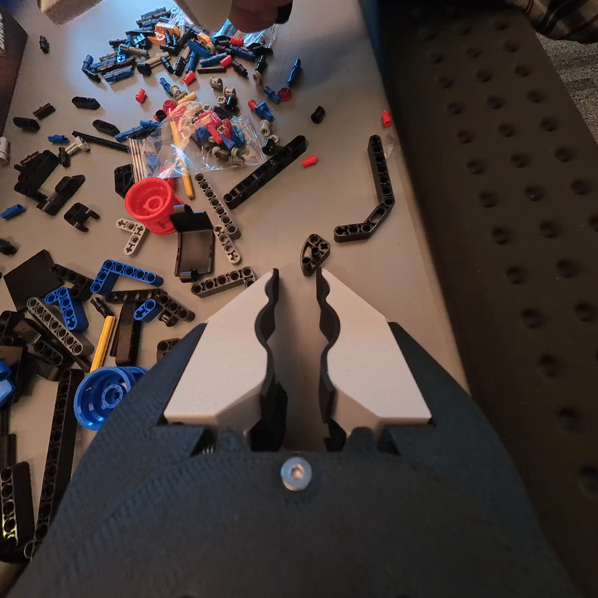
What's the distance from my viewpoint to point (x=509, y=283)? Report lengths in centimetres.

~12 centimeters

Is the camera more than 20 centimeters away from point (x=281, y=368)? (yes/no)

No

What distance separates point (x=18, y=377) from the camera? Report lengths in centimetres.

~15 centimeters

